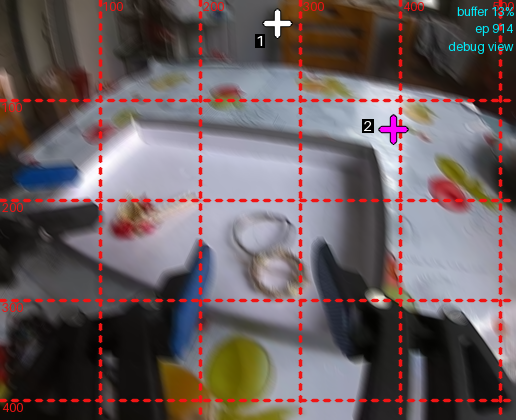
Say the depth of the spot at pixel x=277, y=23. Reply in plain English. That's 105.9 cm.
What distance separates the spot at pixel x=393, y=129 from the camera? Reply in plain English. I'd estimate 34.3 cm.
